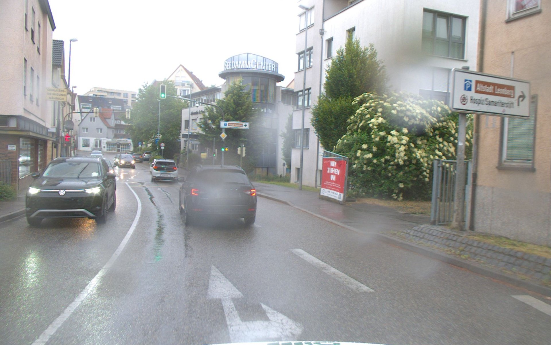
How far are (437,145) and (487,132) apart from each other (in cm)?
998

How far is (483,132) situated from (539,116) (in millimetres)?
1611

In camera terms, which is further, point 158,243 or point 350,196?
point 350,196

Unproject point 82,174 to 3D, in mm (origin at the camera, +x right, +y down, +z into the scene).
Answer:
(-5040, 116, 11818)

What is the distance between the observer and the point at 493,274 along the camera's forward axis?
662cm

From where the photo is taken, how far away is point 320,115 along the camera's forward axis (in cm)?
2478

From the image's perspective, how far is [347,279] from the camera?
640 cm

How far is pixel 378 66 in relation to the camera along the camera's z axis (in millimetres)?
23869

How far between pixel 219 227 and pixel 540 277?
650 centimetres

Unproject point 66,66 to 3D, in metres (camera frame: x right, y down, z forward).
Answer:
(-17.65, -8.14, 38.33)

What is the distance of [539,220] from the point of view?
381 inches

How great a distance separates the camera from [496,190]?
10611 millimetres

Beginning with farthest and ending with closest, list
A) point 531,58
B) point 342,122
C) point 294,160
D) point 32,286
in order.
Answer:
point 294,160
point 342,122
point 531,58
point 32,286

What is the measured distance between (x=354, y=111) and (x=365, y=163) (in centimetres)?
346

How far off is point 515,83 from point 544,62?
91 centimetres

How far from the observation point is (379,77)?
2347 cm

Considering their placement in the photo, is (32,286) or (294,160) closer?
(32,286)

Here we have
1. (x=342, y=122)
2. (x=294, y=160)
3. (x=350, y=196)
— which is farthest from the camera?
(x=294, y=160)

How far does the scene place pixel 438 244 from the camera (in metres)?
8.44

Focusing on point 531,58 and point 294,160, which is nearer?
point 531,58

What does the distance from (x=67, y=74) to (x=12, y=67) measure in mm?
27599

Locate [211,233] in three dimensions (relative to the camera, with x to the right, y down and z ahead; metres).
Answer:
(-1.56, 1.38, 10.54)

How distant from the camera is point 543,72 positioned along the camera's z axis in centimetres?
961
